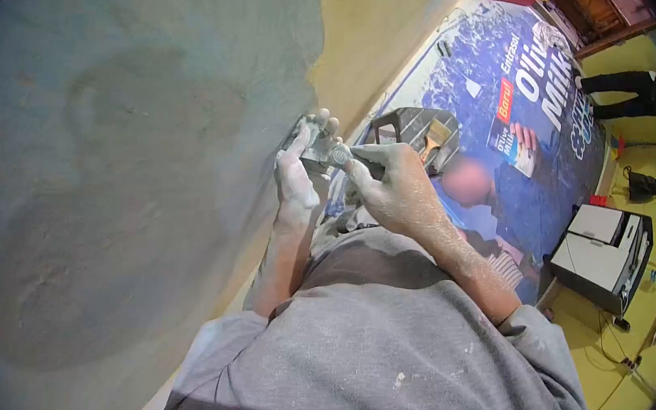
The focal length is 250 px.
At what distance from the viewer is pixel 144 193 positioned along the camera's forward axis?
5.43 inches

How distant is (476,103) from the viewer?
1.291 metres

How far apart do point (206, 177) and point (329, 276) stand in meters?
0.202

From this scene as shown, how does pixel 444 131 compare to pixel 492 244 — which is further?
pixel 492 244

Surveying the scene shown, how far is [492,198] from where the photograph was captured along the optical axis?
1.326 m

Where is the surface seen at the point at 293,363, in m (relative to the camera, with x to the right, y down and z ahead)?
(-0.027, 0.127, 0.170)

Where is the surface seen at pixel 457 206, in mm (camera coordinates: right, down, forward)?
(779, 6, 1360)

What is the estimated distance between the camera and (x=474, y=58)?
125.5 cm

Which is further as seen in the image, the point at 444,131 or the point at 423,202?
the point at 444,131

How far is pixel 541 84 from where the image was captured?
4.042 feet

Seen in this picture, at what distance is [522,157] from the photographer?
130.8 cm

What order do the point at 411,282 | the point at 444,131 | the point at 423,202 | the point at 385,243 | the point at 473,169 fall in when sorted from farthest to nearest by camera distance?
the point at 473,169 → the point at 444,131 → the point at 385,243 → the point at 411,282 → the point at 423,202

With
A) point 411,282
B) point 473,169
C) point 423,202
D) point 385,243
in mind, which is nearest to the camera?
point 423,202

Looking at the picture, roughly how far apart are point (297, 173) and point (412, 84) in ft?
4.276

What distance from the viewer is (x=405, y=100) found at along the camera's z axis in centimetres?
130.8

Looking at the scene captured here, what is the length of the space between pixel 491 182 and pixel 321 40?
1483 millimetres

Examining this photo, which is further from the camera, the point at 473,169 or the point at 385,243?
the point at 473,169

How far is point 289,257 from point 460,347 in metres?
0.242

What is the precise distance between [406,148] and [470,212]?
138.5 centimetres

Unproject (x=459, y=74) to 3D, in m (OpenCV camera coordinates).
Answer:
(0.844, -0.833, 1.276)

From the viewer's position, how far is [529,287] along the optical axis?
4.657ft

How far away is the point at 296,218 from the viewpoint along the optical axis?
12.71 inches

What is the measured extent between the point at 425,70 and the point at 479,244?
1.129 metres
